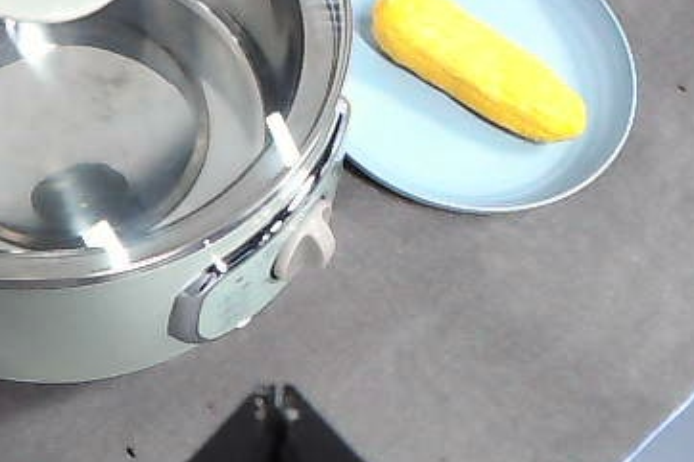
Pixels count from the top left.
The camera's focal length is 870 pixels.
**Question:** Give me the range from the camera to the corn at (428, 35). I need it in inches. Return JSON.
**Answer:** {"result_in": 19.2}

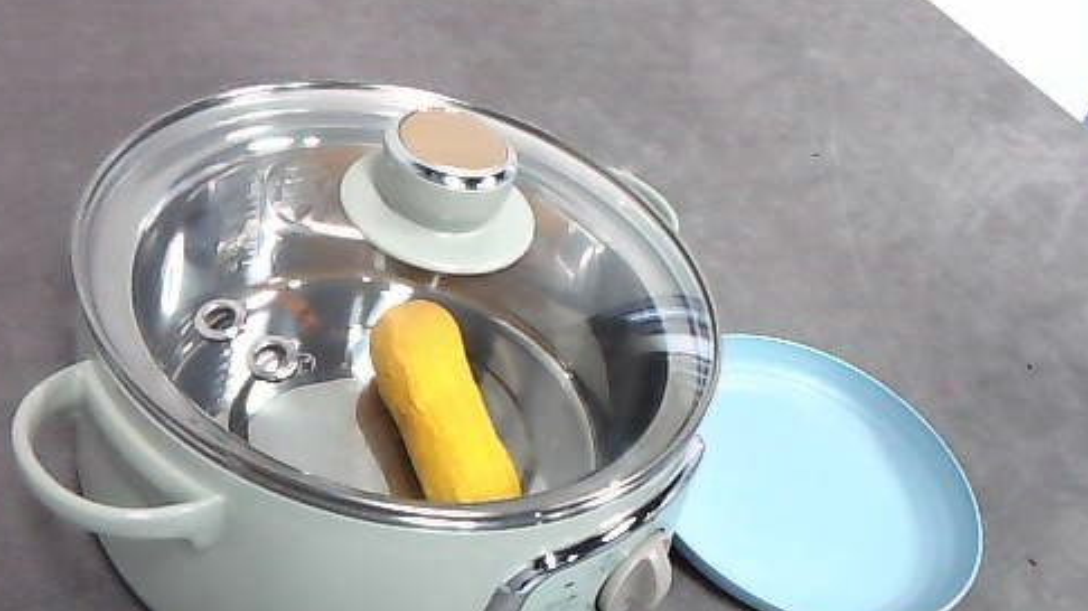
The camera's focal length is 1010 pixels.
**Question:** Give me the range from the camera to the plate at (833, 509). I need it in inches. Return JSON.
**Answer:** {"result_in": 21.7}

